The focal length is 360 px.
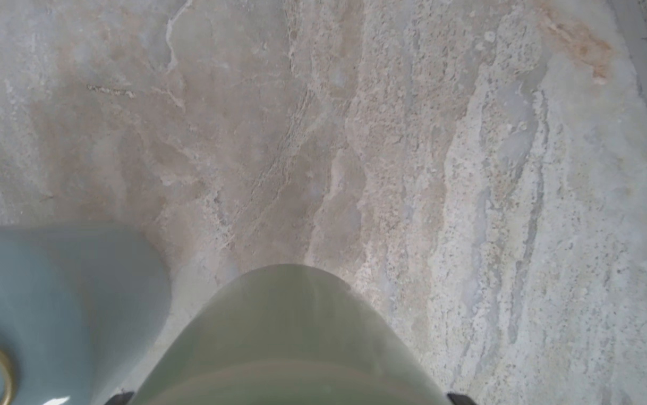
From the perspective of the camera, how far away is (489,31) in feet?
0.701

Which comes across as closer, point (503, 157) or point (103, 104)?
point (103, 104)

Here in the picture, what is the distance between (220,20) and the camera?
0.199m

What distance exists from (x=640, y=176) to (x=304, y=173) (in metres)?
0.192

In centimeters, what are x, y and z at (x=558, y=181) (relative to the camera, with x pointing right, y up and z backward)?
(13.2, 1.1, -21.9)

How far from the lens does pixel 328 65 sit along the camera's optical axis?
0.672ft

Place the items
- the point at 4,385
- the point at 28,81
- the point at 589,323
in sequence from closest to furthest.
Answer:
the point at 4,385 < the point at 28,81 < the point at 589,323

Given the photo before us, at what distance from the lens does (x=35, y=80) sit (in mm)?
188

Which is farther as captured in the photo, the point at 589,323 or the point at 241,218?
the point at 589,323

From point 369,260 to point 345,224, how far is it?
0.024m

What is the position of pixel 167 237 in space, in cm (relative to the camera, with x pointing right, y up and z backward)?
(-9.0, -1.9, -19.5)

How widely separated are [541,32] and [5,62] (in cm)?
30.6

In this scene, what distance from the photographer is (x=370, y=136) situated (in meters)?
0.207

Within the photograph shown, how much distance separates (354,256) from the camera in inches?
8.17

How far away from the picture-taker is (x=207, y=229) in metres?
0.198

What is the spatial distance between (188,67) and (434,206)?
0.158 metres

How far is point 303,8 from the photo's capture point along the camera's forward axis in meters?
0.203

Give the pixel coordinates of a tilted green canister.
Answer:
(288,363)
